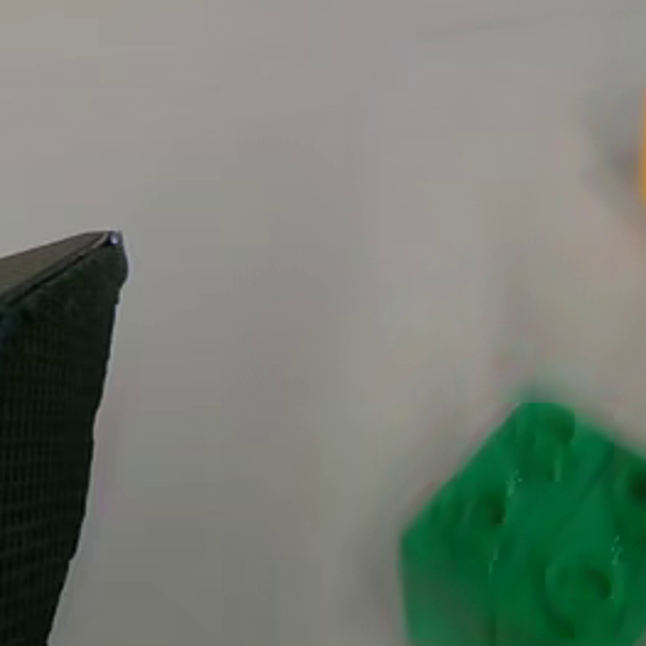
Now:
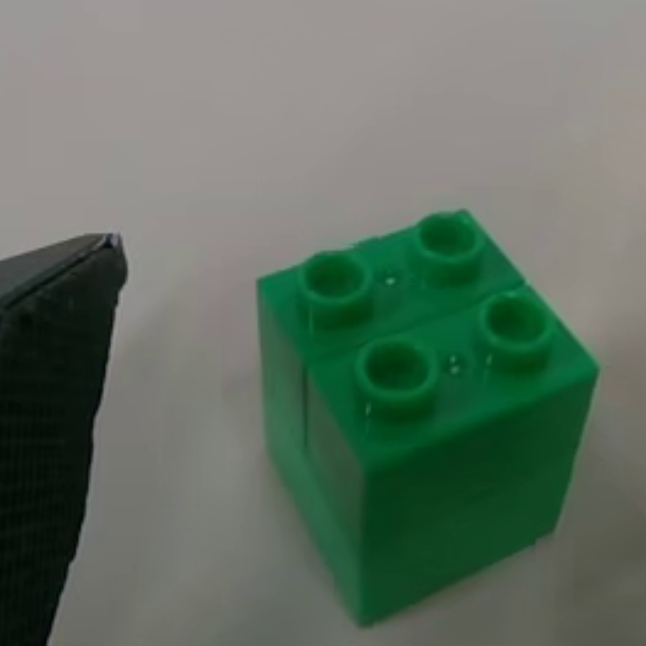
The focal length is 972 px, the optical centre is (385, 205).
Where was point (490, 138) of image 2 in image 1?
[444, 269]
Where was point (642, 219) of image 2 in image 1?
[612, 304]
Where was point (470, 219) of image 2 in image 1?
[541, 403]
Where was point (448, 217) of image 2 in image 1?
[521, 407]
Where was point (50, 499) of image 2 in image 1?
on the gripper
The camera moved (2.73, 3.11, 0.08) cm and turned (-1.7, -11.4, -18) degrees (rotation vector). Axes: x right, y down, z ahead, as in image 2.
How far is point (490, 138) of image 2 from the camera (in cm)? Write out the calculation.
Match in image 1: (444, 269)
Lens distortion: small
Corrected for the turn = (444, 269) rotated by (1.7, 11.4, 18) degrees = (620, 288)
Parallax in y = 288 - 138 = 150 px
Pixels from centre = 288 - 205 = 83 px
Depth = (focal length * move down - pixels from centre * move ahead) / parallax = (972 * 3.11 - 83 * 0.08) / 150 = (3022.92 - 6.64) / 150 = 3016.28 / 150 = 20.1 cm
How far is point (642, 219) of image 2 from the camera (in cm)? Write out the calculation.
Match in image 1: (612, 304)
Lens distortion: small
Corrected for the turn = (612, 304) rotated by (1.7, 11.4, 18) degrees = (783, 382)
Parallax in y = 382 - 219 = 163 px
Pixels from centre = 382 - 205 = 177 px
Depth = (focal length * move down - pixels from centre * move ahead) / parallax = (972 * 3.11 - 177 * 0.08) / 163 = (3022.92 - 14.16) / 163 = 3008.76 / 163 = 18.5 cm
